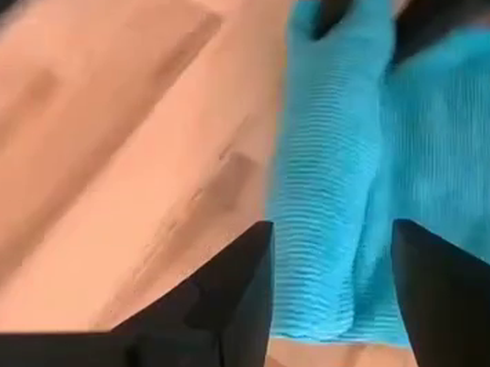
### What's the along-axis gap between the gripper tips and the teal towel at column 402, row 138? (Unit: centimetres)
9.4 cm.

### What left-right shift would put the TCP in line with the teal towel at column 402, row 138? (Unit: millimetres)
39 mm to the right.

